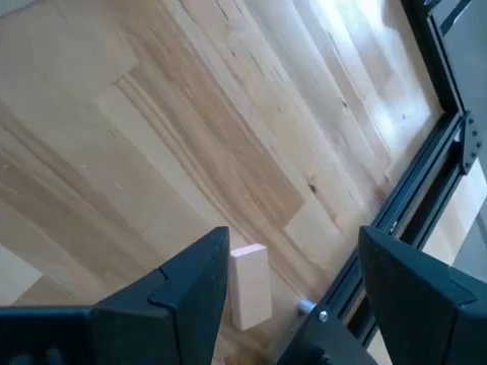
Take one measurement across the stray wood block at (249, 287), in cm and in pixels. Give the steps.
Actual span: about 6.5 cm
Edge pixels: (247, 245), (251, 327)
Span in the image = sqrt((251 - 247)^2 + (327 - 245)^2) = 82 px
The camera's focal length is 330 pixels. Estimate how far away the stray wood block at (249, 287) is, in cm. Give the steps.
Distance = focal length * actual span / span in the image = 330 * 6.5 / 82 = 26.2 cm
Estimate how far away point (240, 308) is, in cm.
25.4
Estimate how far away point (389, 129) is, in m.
0.380
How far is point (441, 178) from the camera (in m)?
0.434
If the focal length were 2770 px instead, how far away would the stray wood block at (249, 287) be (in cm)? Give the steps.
Distance = focal length * actual span / span in the image = 2770 * 6.5 / 82 = 219.6 cm
